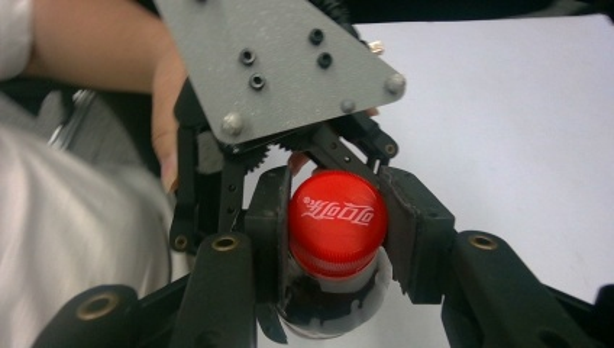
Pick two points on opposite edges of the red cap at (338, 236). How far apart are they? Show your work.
Actual size ≈ 3.0 cm
Opposite edges: (338, 171), (338, 276)
Size in pixels = 276 - 171 = 105 px
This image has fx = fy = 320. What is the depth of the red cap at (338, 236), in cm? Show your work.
Depth = focal length · actual size / size in pixels = 320 · 3.0 / 105 = 9.1 cm
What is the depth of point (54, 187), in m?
0.275
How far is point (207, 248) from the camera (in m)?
0.067
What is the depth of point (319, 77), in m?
0.110
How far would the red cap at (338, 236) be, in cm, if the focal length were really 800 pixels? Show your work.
Depth = focal length · actual size / size in pixels = 800 · 3.0 / 105 = 22.9 cm
